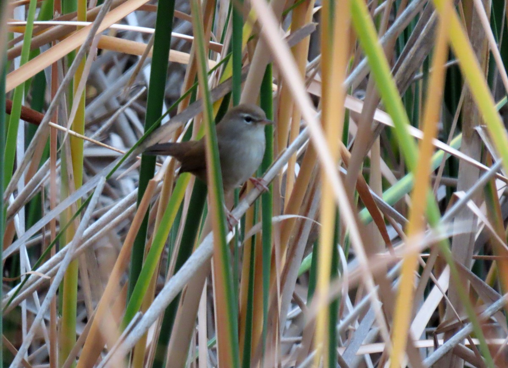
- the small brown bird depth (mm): 801
